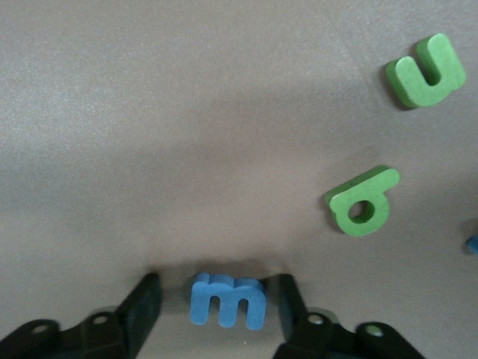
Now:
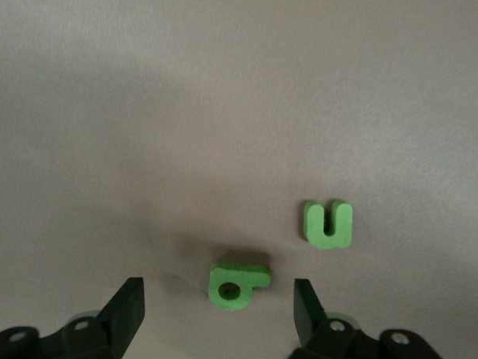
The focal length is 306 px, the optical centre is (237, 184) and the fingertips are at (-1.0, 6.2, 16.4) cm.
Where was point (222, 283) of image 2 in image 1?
[348, 208]
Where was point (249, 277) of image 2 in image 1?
[373, 184]
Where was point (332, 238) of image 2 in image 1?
[441, 84]
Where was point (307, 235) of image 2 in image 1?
[410, 98]
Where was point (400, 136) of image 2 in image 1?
out of view
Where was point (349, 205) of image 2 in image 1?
[440, 33]
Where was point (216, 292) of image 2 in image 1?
[348, 221]
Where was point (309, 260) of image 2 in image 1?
[427, 128]
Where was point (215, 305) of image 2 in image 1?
[354, 234]
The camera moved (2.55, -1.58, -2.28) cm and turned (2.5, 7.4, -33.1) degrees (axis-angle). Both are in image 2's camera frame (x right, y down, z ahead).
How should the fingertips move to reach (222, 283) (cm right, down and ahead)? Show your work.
In image 1: (348, 208)
Lens distortion: small
Corrected for the turn = (348, 208) rotated by (-2.5, -7.4, 33.1) degrees = (274, 264)
Parallax in x = 274 − 222 = 52 px
Pixels from centre = 274 − 237 = 37 px
Depth = (focal length × move right − pixels from centre × move ahead) / parallax = (306 × 2.55 − 37 × (-2.28)) / 52 = (780.3 − (-84.36)) / 52 = 864.66 / 52 = 16.6 cm
Right of the camera = (x − centre x) × depth / focal length = (222 − 237) × 16.6 / 306 = -0.8 cm
Down from the camera = (y − centre y) × depth / focal length = (283 − 184) × 16.6 / 306 = 5.4 cm
From the fingertips = (right, down, depth) − fingertips = (-0.8, 5.4, 16.6) − (-1.0, 6.2, 16.4) = (0.2, -0.8, 0.2) cm
Between the fingers? yes
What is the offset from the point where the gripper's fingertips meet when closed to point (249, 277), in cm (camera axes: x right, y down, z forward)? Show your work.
In image 1: (373, 184)
Lens distortion: small
Corrected for the turn = (373, 184) rotated by (-2.5, -7.4, 33.1) degrees = (306, 257)
Parallax in x = 306 − 249 = 57 px
Pixels from centre = 306 − 237 = 69 px
Depth = (focal length × move right − pixels from centre × move ahead) / parallax = (306 × 2.55 − 69 × (-2.28)) / 57 = (780.3 − (-157.32)) / 57 = 937.62 / 57 = 16.4 cm
Right of the camera = (x − centre x) × depth / focal length = (249 − 237) × 16.4 / 306 = 0.6 cm
Down from the camera = (y − centre y) × depth / focal length = (277 − 184) × 16.4 / 306 = 5.0 cm
From the fingertips = (right, down, depth) − fingertips = (0.6, 5.0, 16.4) − (-1.0, 6.2, 16.4) = (1.6, -1.2, 0.0) cm
Between the fingers? maybe
